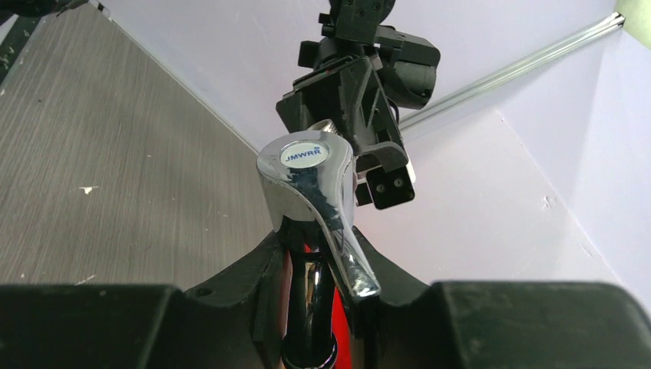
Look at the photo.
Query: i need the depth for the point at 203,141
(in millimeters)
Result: ~625 millimeters
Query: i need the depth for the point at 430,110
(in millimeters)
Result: ~939 millimeters
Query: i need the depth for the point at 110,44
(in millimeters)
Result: ~499 millimeters
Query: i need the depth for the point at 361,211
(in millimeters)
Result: ~910 millimeters
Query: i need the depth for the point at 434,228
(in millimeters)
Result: ~804 millimeters
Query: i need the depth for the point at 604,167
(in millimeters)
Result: ~708 millimeters
